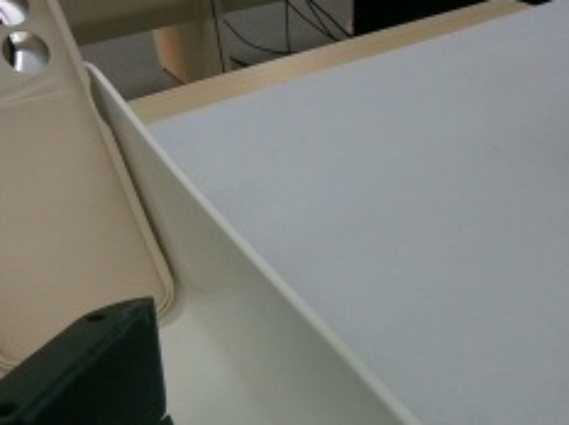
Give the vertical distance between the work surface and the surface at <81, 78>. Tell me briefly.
It's 9.1 centimeters up.
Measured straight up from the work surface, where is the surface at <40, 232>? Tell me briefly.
Its height is 4.0 centimeters.
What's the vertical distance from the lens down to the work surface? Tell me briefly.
It's 19.1 centimeters up.
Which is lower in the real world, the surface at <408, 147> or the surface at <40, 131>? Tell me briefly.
The surface at <408, 147> is lower.
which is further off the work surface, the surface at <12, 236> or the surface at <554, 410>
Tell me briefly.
The surface at <12, 236> is higher.
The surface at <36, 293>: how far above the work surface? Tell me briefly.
It's 1.9 centimeters up.
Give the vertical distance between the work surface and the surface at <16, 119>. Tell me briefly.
It's 8.1 centimeters up.
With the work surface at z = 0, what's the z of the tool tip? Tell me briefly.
The drop is 10.8 centimeters.
